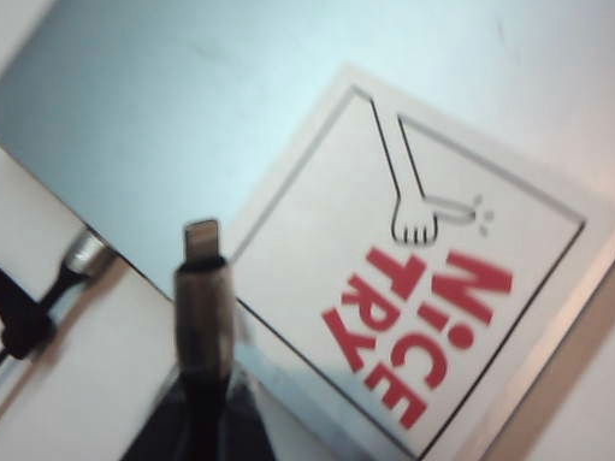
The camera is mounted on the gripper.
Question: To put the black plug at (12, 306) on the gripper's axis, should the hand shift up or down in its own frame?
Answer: down

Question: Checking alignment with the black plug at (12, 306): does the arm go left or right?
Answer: left

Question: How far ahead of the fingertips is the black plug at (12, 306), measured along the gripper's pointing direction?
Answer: ~10.0 centimetres

